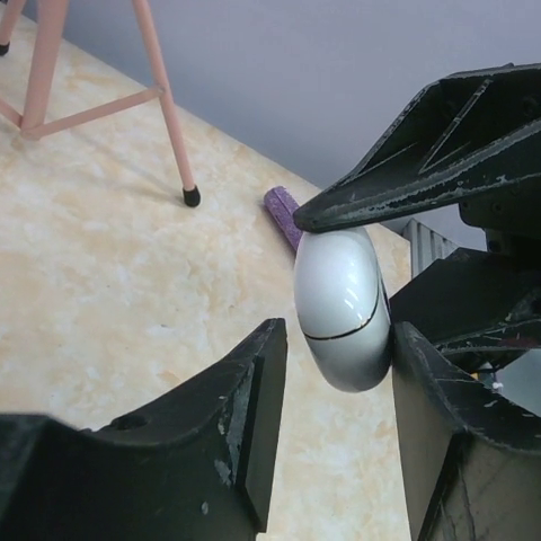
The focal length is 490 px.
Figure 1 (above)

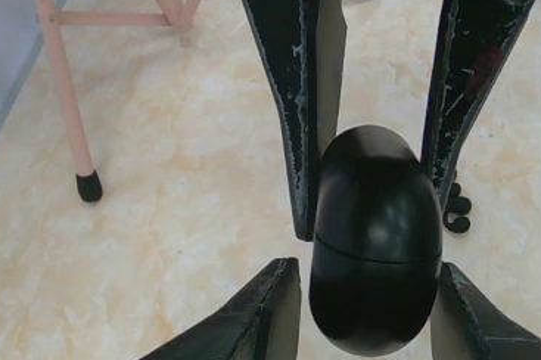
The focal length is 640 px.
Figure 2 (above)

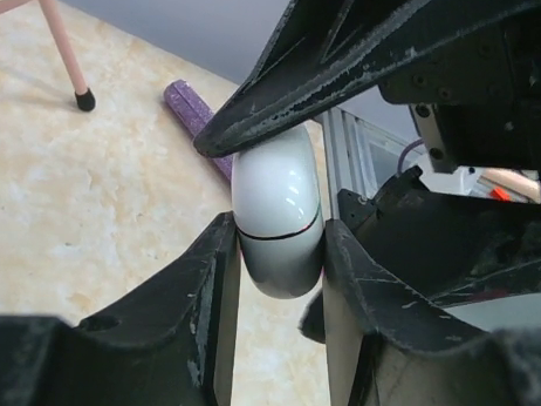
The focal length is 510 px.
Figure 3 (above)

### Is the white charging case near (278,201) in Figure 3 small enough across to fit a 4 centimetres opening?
Yes

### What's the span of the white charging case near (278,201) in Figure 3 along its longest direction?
4.2 centimetres

